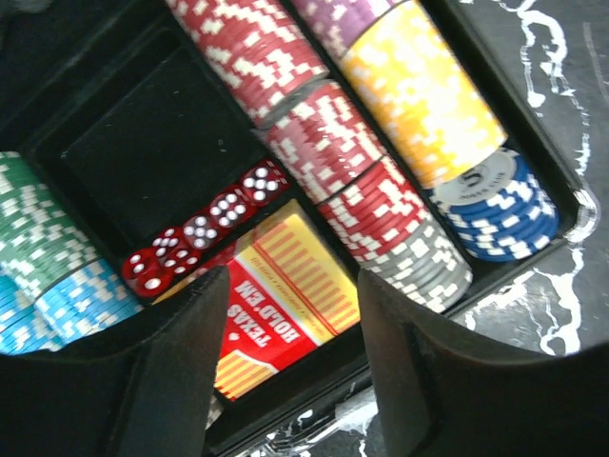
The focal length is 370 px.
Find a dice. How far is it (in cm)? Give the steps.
Position in the image: (145, 273)
Edge pixels: (133, 254), (161, 293)
Apparent size = sqrt((161 - 133)**2 + (293 - 254)**2) = 48 px
True size ~ 2.4 cm
Distance = focal length * true size / apparent size = 370 * 2.4 / 48 = 18.5 cm
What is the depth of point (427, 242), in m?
0.155
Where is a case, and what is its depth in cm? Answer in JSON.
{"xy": [129, 128], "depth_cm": 19.7}
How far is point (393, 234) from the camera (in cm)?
15.4
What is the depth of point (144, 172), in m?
0.201
